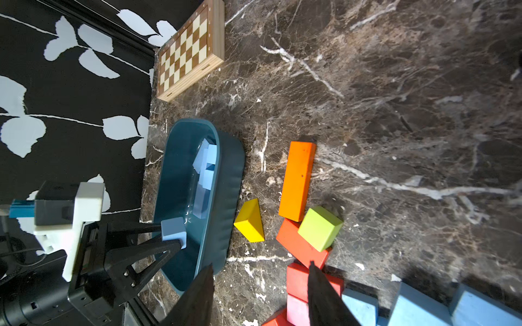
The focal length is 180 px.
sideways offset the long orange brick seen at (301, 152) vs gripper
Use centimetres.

5.1 cm right, approximately.

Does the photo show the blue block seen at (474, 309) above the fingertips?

No.

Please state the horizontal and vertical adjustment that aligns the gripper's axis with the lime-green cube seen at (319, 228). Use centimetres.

Move 6.0 cm right and 4.5 cm down.

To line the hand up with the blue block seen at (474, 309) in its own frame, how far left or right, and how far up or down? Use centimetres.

Move 15.0 cm right and 5.1 cm down.

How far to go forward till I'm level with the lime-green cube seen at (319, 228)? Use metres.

0.077 m more.

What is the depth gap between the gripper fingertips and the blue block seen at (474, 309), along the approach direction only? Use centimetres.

Still 1.1 cm.

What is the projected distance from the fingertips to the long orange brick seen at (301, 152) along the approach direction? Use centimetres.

About 14.2 cm.

